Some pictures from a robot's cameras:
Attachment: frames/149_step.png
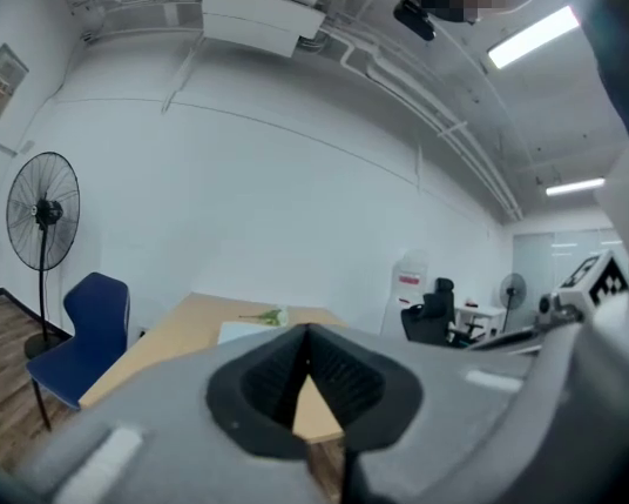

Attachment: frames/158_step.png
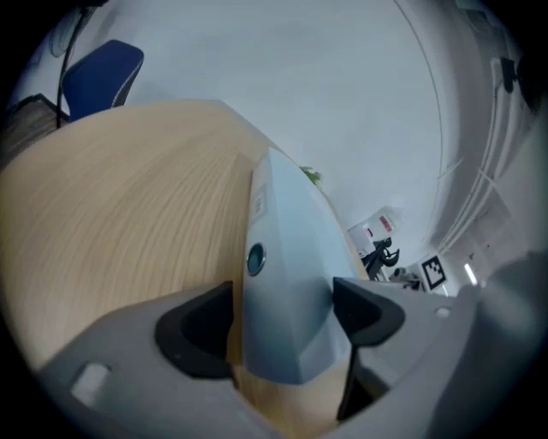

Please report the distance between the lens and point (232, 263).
13.5 centimetres
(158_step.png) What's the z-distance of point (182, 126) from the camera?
19.1 centimetres
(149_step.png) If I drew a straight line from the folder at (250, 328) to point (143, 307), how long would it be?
90.4 centimetres
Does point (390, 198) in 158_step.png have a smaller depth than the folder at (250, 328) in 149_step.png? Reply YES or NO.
NO
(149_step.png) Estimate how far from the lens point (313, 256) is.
130.9 centimetres
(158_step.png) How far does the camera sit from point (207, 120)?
27.8 centimetres
